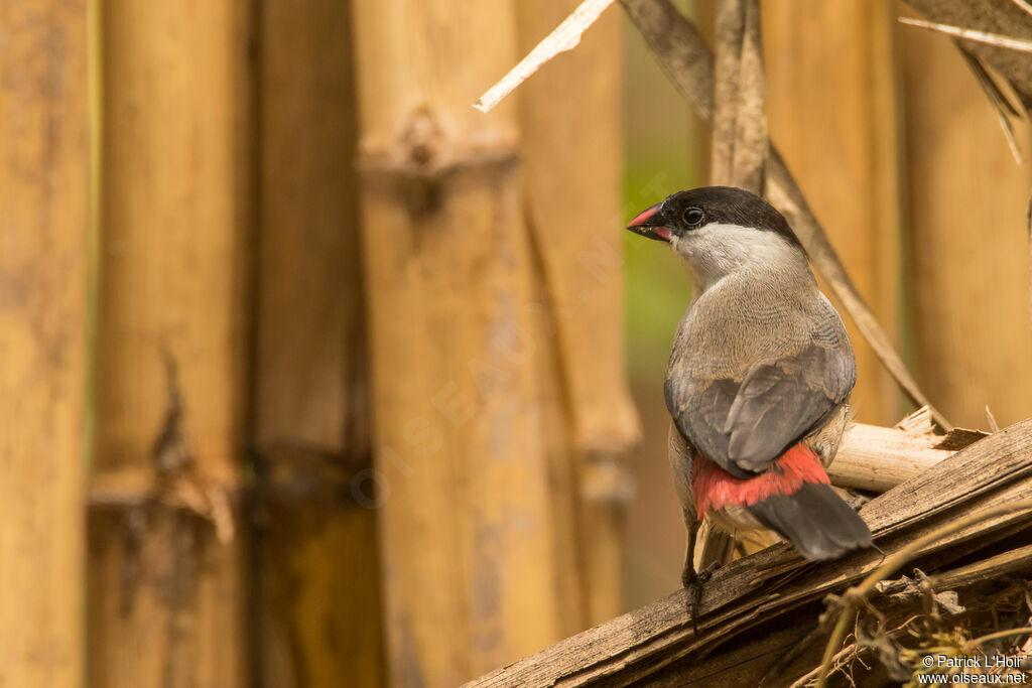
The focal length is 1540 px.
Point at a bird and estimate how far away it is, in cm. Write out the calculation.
Pixel: (755, 379)
Edges: (724, 186), (807, 558)
Span in the image = √((807 - 724)² + (558 - 186)²) = 381 px
True span ≈ 7.7 cm
Depth = focal length × true span / span in the image = 1540 × 7.7 / 381 = 31.1 cm
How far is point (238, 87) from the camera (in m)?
0.439
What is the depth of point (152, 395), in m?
0.425
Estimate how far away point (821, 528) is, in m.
0.264
